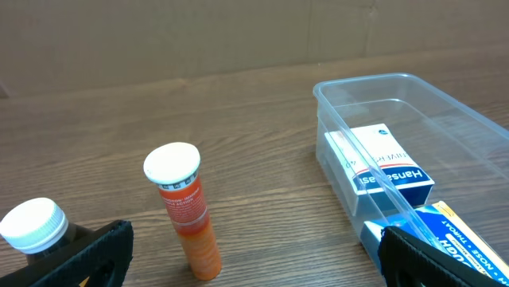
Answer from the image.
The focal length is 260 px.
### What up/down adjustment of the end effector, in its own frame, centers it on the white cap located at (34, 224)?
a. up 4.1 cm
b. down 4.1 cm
b

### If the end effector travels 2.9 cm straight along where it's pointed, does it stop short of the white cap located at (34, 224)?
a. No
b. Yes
b

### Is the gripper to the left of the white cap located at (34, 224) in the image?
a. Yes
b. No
b

